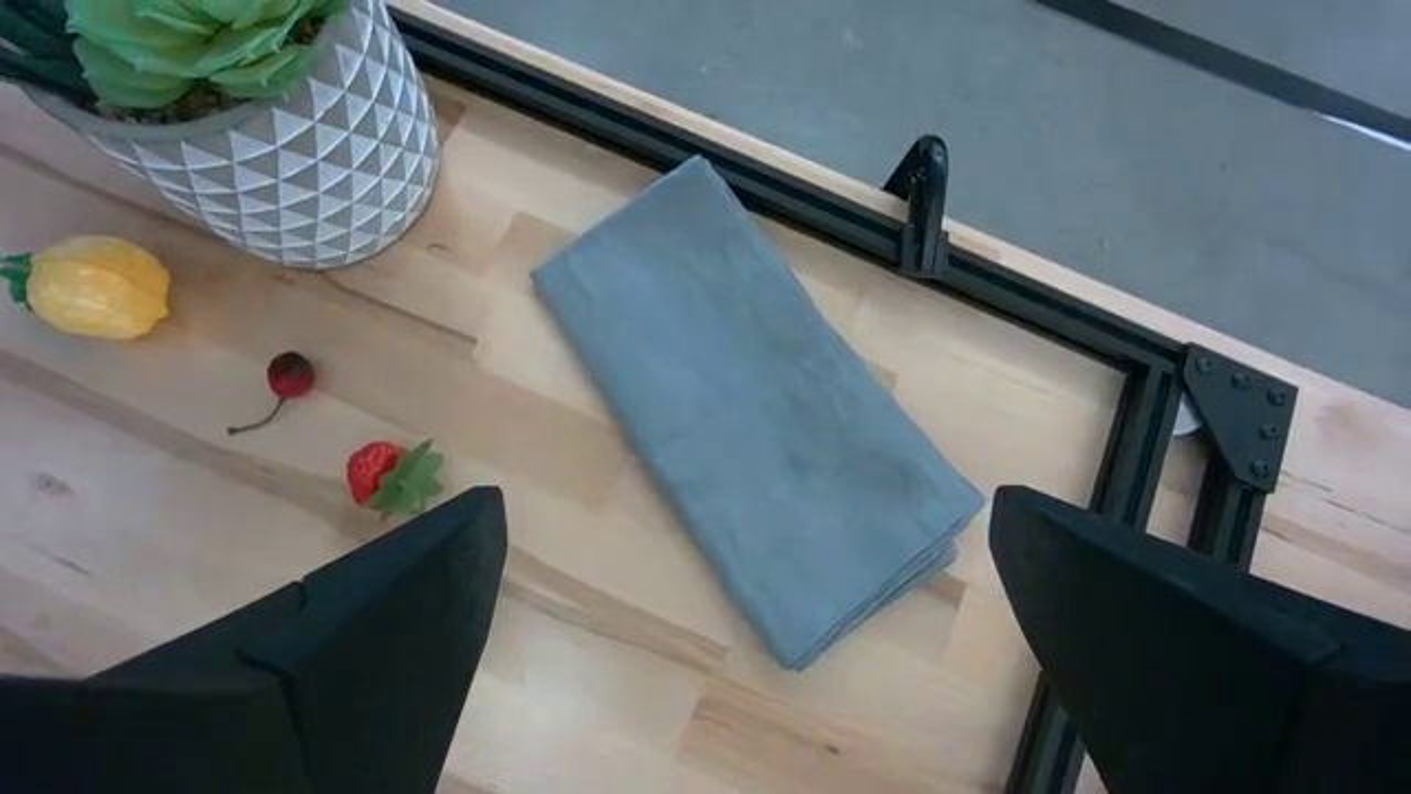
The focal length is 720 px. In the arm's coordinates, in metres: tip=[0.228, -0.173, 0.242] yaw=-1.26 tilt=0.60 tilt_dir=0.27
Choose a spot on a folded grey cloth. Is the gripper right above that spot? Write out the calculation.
Folded grey cloth: at (750, 444)
Where the gripper would land: (713, 552)
Gap right in the picture ≈ 0.018 m
Gap up in the picture ≈ 0.054 m
Picture right, in the arm's axes = (cos(yaw), sin(yaw)) = (cos(-1.26), sin(-1.26)) = (0.306, -0.952)
Picture up, in the arm's axes = (-sin(yaw), cos(yaw)) = (0.952, 0.306)
Move = gap right × picture right + gap up × picture up = 0.018 × (0.306, -0.952) + 0.054 × (0.952, 0.306) = (0.057, -0.001) m
Target = tip + move = (0.228, -0.173) + (0.057, -0.001) = (0.285, -0.174) m
Distance to move = √(0.057² + (-0.001)²) = 0.057 m
Lined up (within 0.02 m)? 0.057 ≥ 0.02, so no
